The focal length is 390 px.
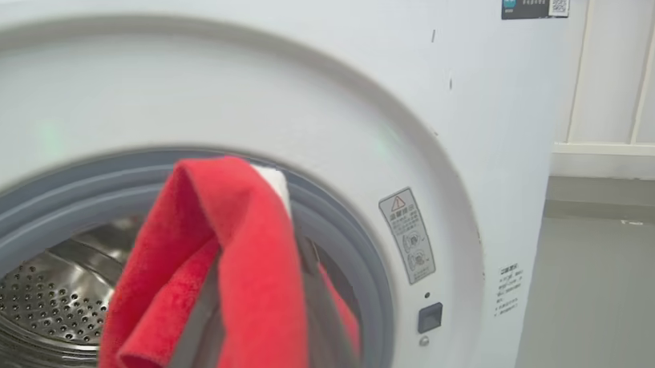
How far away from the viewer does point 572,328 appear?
1006 millimetres

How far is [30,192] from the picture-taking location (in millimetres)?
168

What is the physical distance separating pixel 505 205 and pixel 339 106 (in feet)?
0.52

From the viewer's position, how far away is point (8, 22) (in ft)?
0.45

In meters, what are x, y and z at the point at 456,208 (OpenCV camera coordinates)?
(0.090, 0.018, 0.296)

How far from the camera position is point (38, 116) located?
162 millimetres

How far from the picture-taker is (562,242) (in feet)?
4.52

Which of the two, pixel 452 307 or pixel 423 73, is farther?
pixel 452 307

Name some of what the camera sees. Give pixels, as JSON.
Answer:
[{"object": "cloth", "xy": [251, 300]}]

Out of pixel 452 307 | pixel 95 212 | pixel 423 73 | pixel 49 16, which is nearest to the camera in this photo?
pixel 49 16

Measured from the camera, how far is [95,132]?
0.17 m

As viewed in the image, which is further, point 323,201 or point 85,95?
point 323,201

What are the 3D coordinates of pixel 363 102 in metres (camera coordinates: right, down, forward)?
(0.020, -0.047, 0.236)

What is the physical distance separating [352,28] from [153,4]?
0.10 meters

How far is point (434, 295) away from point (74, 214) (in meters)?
0.27

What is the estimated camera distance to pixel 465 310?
344mm

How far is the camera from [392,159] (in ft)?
0.87
